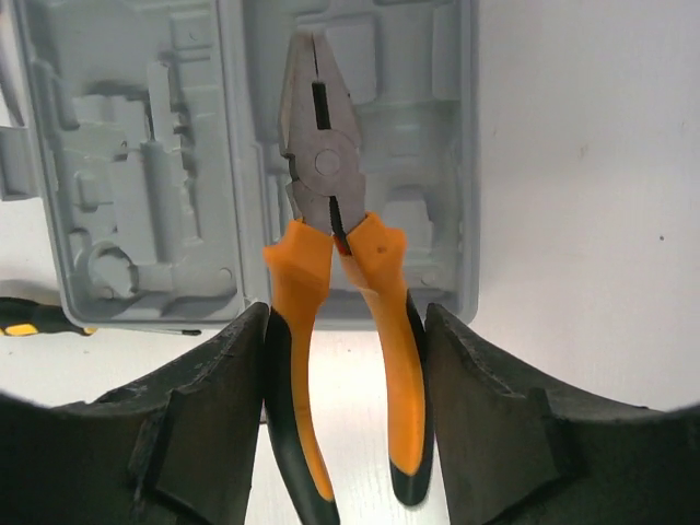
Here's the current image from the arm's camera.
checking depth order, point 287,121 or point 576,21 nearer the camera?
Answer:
Going with point 287,121.
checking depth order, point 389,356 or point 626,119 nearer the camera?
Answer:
Going with point 389,356.
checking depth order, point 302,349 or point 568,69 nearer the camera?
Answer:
Going with point 302,349.
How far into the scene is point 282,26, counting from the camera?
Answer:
That's 8.8 inches.
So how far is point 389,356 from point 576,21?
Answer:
Around 7.9 inches, point to point.
